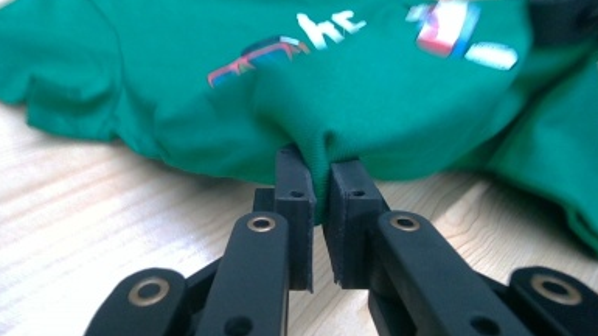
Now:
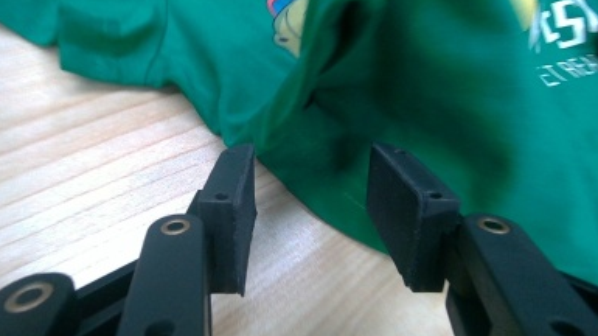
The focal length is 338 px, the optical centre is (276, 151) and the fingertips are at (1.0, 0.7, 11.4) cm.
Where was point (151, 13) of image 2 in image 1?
[108, 83]
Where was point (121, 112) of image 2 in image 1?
[79, 164]
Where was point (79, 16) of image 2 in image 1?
[48, 84]
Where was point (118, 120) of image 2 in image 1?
[77, 170]
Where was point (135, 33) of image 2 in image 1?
[93, 99]
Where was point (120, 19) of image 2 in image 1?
[81, 87]
